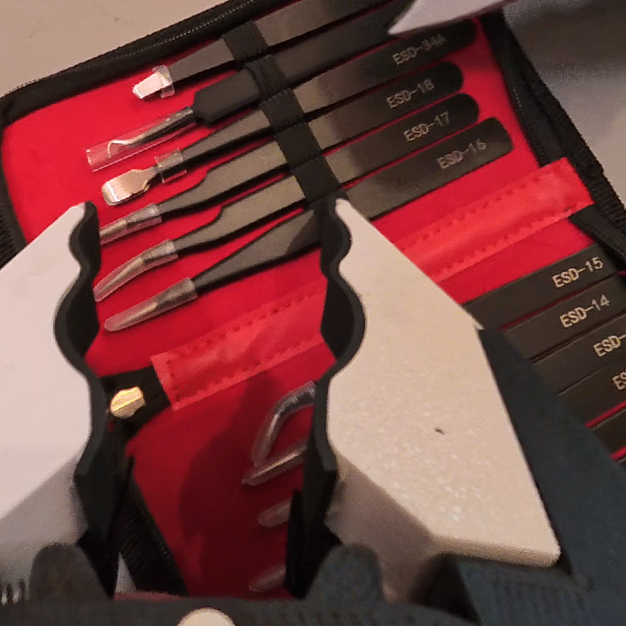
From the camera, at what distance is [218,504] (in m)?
0.146

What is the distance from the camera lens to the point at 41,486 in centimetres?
6.4

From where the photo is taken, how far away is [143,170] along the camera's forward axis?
14.4cm

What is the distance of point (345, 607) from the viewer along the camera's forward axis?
56 mm

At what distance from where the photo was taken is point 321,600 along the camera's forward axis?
5.9 cm

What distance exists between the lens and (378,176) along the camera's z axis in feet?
0.531

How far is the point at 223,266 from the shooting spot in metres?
0.148

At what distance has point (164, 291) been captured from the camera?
14.5 centimetres

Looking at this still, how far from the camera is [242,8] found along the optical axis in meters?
0.154
